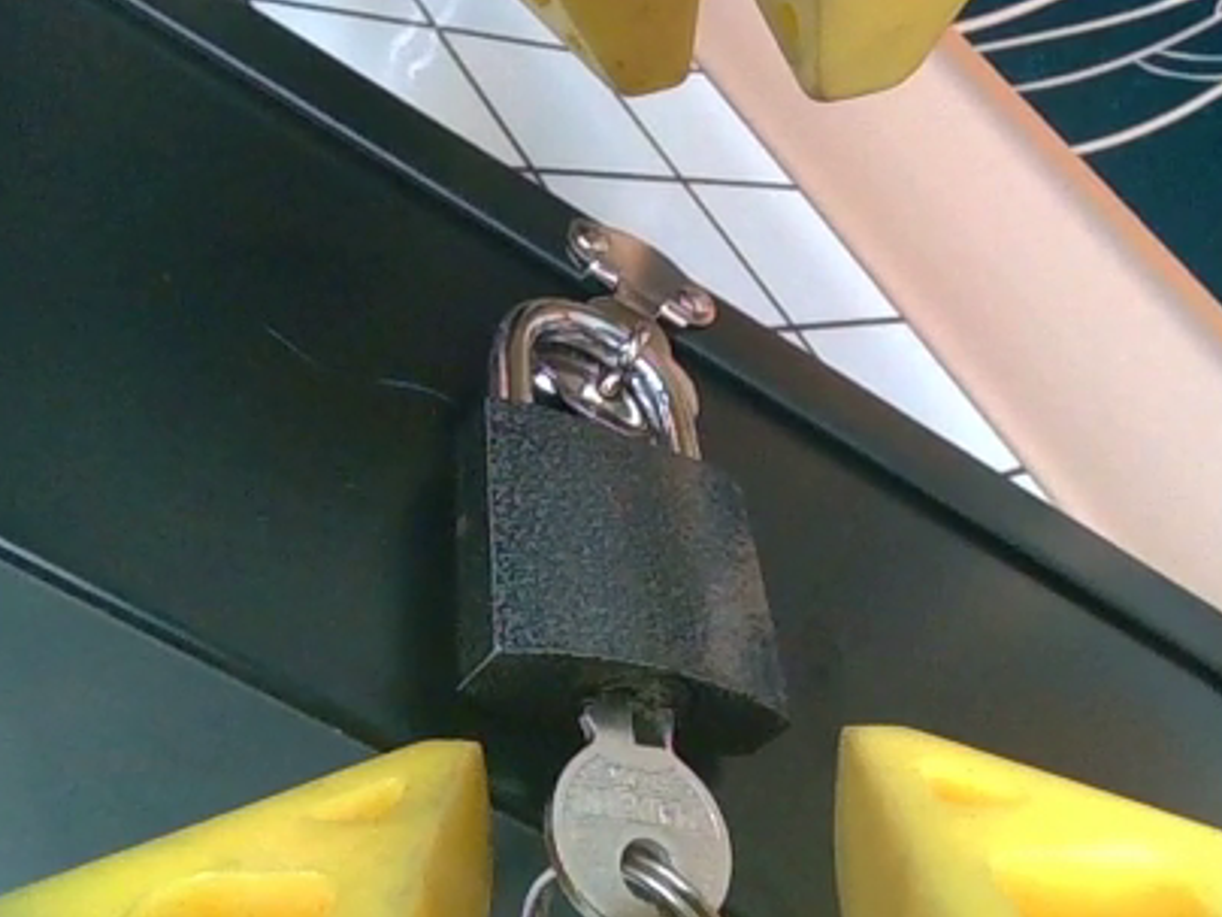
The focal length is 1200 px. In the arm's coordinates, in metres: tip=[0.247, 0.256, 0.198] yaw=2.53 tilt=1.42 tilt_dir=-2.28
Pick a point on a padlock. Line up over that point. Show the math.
Padlock: pixel (615, 570)
Going straight down, the gripper lands at: (610, 838)
Gap right in the image ≈ -0.004 m
Gap up in the image ≈ 0.023 m
Image right, in the arm's axes = (cos(yaw), sin(yaw)) = (cos(2.53), sin(2.53)) = (-0.819, 0.574)
Image up, in the arm's axes = (-sin(yaw), cos(yaw)) = (-0.574, -0.819)
Move = gap right × image right + gap up × image up = -0.004 × (-0.819, 0.574) + 0.023 × (-0.574, -0.819) = (-0.010, -0.021) m
Target = tip + move = (0.247, 0.256) + (-0.010, -0.021) = (0.237, 0.235) m
Length of the move = √((-0.010)² + (-0.021)²) = 0.023 m
Lined up before the move (within 0.02 m)? 0.023 ≥ 0.02, so no
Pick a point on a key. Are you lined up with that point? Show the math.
Key: pixel (636, 827)
Going straight down, the gripper lands at: (610, 838)
Gap right in the image ≈ 0.002 m
Gap up in the image ≈ 0.002 m
Image right, in the arm's axes = (cos(yaw), sin(yaw)) = (cos(2.53), sin(2.53)) = (-0.819, 0.574)
Image up, in the arm's axes = (-sin(yaw), cos(yaw)) = (-0.574, -0.819)
Move = gap right × image right + gap up × image up = 0.002 × (-0.819, 0.574) + 0.002 × (-0.574, -0.819) = (-0.003, 0.000) m
Target = tip + move = (0.247, 0.256) + (-0.003, 0.000) = (0.244, 0.256) m
Length of the move = √((-0.003)² + 0.000²) = 0.003 m
Lined up (within 0.02 m)? 0.003 < 0.02, so yes
